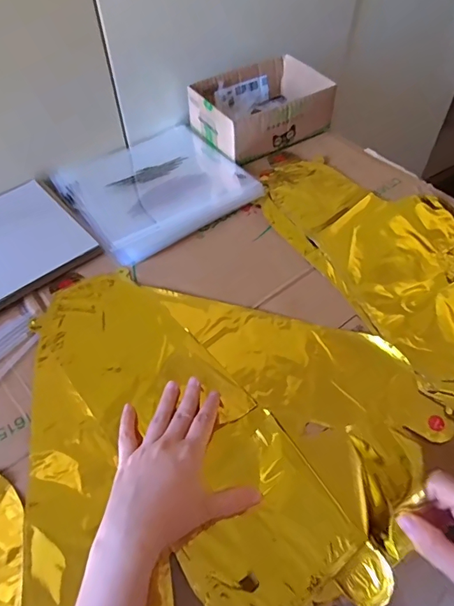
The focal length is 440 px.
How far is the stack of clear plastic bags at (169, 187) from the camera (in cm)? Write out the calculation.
Edges: (96, 240), (237, 165)
True span ≈ 21.7 cm
Span in pixels = √((237 - 96)² + (240 - 165)²) = 160 px
Distance from the camera = focal length · true span / span in pixels = 440 · 21.7 / 160 = 59.7 cm
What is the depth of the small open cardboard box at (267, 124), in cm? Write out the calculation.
Edges: (195, 131), (336, 84)
True span ≈ 22.6 cm
Span in pixels = √((336 - 195)² + (131 - 84)²) = 149 px
Distance from the camera = focal length · true span / span in pixels = 440 · 22.6 / 149 = 66.7 cm
